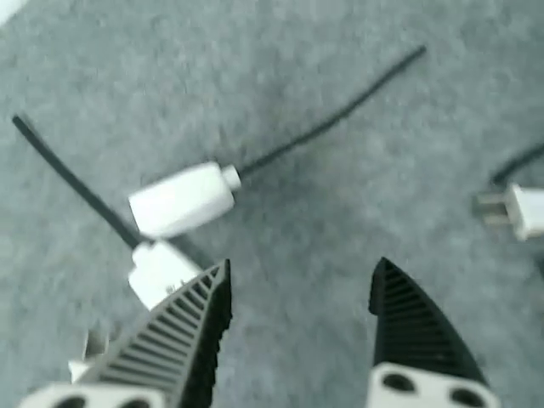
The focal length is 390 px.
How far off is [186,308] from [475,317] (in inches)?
5.75

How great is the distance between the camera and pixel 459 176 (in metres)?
0.184

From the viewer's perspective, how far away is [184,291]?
10.9cm

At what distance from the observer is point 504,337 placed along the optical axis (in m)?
0.180

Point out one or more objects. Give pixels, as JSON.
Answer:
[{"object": "white cable-end block", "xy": [184, 200]}]

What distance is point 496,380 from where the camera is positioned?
0.178m

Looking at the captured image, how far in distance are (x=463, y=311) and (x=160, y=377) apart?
6.08 inches

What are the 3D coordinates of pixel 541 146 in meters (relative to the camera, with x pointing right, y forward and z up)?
(0.130, 0.180, 0.026)

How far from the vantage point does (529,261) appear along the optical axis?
0.179 metres

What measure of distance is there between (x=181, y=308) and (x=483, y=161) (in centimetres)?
15.6

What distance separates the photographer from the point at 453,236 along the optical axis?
0.184m

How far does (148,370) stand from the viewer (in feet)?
0.272

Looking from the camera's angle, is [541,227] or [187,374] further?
[541,227]

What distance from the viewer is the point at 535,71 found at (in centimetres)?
18.1

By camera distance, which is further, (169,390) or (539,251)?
(539,251)

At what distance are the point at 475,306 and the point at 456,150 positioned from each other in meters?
0.074

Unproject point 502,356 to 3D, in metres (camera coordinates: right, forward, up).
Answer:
(0.111, 0.179, -0.072)

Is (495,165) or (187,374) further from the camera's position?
(495,165)
